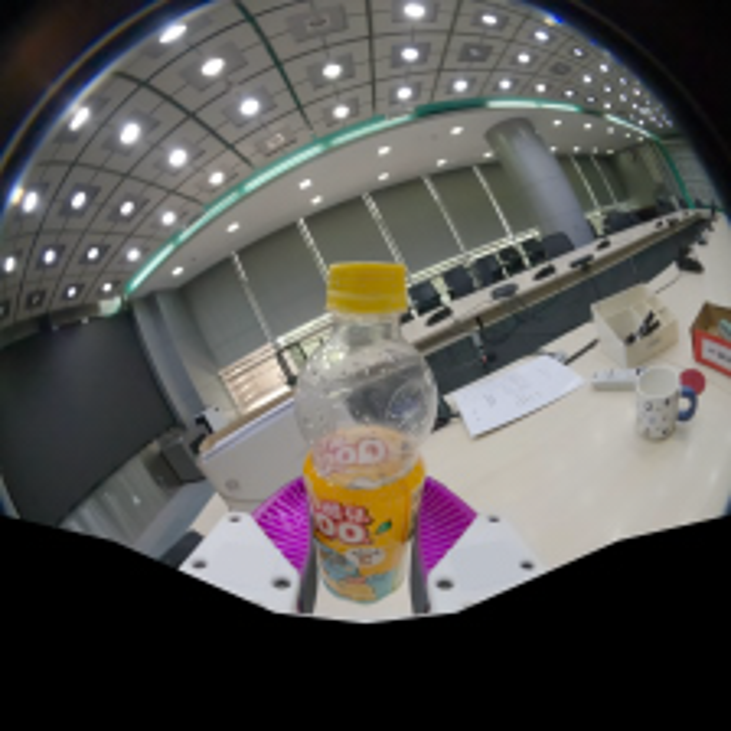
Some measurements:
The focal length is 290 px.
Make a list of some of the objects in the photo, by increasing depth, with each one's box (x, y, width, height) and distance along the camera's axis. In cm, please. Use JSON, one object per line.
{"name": "white paper", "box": [454, 356, 130, 81], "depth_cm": 60.5}
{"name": "black office chair", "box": [542, 232, 32, 29], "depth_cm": 271.7}
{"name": "black office chair", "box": [444, 264, 32, 36], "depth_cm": 472.3}
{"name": "black office chair", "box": [473, 255, 33, 32], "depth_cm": 486.6}
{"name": "black office chair", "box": [408, 281, 33, 36], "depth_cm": 490.9}
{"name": "black office chair", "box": [496, 248, 29, 29], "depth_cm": 500.0}

